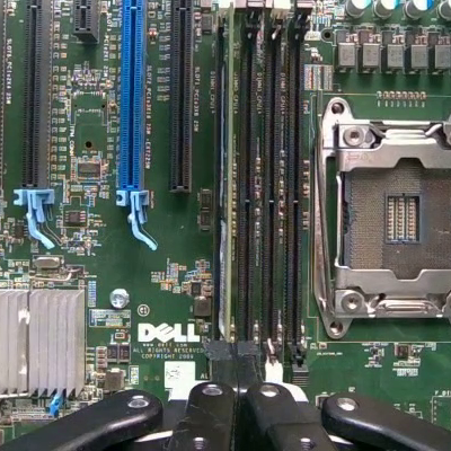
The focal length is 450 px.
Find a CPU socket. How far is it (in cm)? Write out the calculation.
Pixel: (405, 217)
Edges: (401, 122), (403, 317)
Apparent size = √((403 - 401)² + (317 - 122)²) = 195 px
True size ≈ 8.4 cm
Depth = focal length · true size / apparent size = 450 · 8.4 / 195 = 19.4 cm
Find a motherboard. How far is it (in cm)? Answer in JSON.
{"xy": [155, 135], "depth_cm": 19.3}
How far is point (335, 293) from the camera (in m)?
0.188
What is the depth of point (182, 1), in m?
0.187
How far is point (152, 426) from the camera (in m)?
0.086
